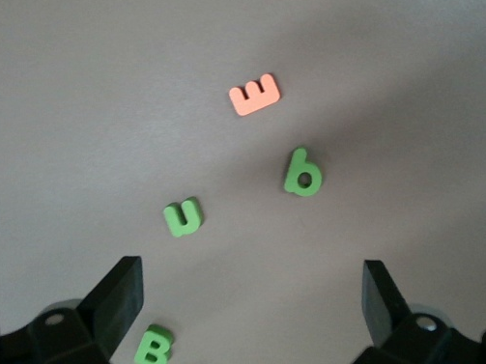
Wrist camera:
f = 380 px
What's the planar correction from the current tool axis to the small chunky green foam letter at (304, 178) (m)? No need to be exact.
To line the gripper up with the small chunky green foam letter at (304, 178) in its own frame, it should move 0.03 meters to the right and 0.02 meters up.

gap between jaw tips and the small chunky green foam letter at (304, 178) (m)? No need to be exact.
The distance from the fingertips to the small chunky green foam letter at (304, 178) is 0.12 meters.

